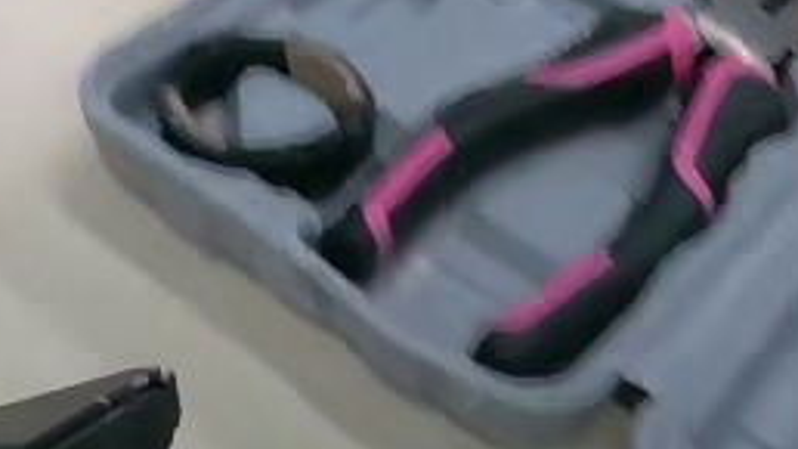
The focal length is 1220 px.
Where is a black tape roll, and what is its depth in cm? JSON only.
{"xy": [304, 165], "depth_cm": 23.0}
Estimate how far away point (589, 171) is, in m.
0.25
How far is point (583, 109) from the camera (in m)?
0.26
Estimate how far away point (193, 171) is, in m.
0.22
